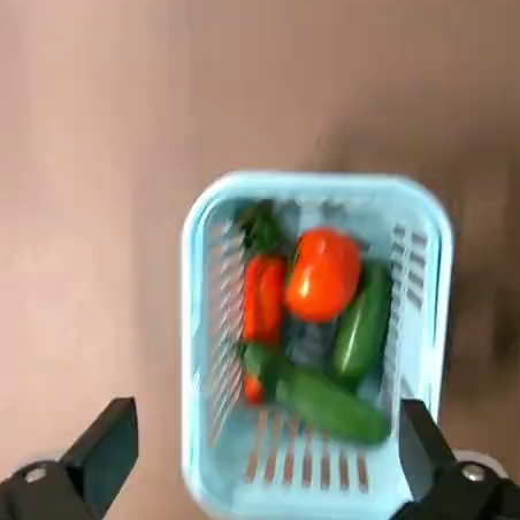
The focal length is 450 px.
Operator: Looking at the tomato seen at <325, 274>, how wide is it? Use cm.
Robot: About 6.3 cm
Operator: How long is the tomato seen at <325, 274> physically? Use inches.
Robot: About 3.5 in
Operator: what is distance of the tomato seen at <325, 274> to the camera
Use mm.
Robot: About 406 mm
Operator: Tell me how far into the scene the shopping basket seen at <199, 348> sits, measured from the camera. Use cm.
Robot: About 35.2 cm
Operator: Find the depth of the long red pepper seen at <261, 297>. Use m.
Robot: About 0.450 m
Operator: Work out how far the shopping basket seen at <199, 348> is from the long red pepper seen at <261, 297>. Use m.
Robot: About 0.110 m
